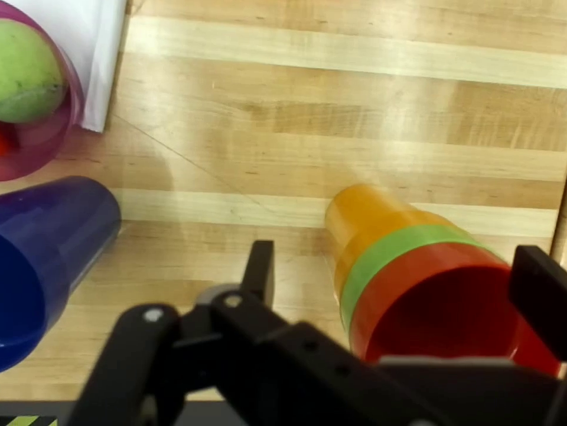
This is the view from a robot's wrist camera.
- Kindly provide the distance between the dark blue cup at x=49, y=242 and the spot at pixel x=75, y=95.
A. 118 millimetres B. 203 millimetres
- A
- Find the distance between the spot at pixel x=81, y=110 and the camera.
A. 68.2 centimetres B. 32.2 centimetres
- B
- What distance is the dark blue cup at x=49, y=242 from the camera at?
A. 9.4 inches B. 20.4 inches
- A
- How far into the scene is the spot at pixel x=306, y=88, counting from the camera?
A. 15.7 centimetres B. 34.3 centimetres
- B
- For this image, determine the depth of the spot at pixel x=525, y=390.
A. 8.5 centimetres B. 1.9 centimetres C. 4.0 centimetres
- A
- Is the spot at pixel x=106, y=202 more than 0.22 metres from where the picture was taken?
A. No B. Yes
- B
